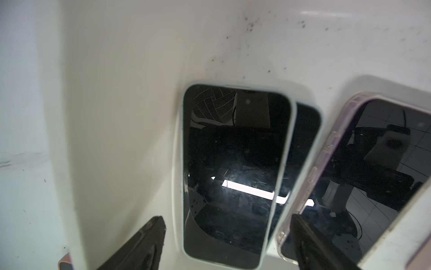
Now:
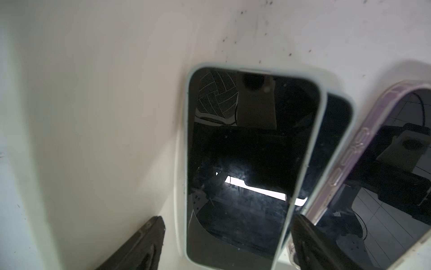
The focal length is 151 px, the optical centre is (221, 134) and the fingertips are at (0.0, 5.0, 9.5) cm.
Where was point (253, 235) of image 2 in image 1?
[243, 229]
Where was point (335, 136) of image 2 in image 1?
[309, 139]
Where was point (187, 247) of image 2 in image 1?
[184, 243]
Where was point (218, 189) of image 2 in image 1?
[210, 187]
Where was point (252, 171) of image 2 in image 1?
[239, 171]
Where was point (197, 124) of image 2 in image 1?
[194, 129]
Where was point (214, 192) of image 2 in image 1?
[207, 190]
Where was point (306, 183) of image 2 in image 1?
[287, 180]
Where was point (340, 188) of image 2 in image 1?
[323, 186]
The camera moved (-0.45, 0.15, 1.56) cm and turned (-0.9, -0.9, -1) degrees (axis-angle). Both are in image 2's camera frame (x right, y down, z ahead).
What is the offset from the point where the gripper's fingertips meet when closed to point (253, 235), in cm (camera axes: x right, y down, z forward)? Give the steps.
In image 1: (243, 229)
Lens distortion: small
With the camera's turn undone = (243, 229) rotated by (0.9, 0.9, 1) degrees = (244, 226)
Parallax in x = 244 - 253 = -9 px, too small to triangulate
Estimated depth ≈ 11.2 cm
Right of the camera ≈ 2.4 cm
Down from the camera ≈ 7.0 cm
From the fingertips = (right, down, depth) - fingertips = (2.4, 7.0, 11.2) - (0.0, 5.0, 9.5) = (2.4, 2.0, 1.7) cm
Between the fingers? no
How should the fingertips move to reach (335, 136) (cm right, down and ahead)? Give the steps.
In image 1: (309, 139)
Lens distortion: small
With the camera's turn undone = (309, 139) rotated by (0.9, 0.9, 1) degrees = (312, 138)
Parallax in x = 312 - 335 = -23 px
Pixels from centre = 312 - 221 = 91 px
Depth = (focal length · move right - pixels from centre · move ahead) / parallax = (151 · (-0.45) - 91 · 1.56) / (-23) = (-67.95 - 141.96) / (-23) = -209.91 / (-23) = 9.1 cm
Right of the camera = (x - centre x) · depth / focal length = (335 - 221) · 9.1 / 151 = 6.9 cm
Down from the camera = (y - centre y) · depth / focal length = (136 - 134) · 9.1 / 151 = 0.1 cm
From the fingertips = (right, down, depth) - fingertips = (6.9, 0.1, 9.1) - (0.0, 5.0, 9.5) = (6.9, -4.9, -0.4) cm
Between the fingers? no
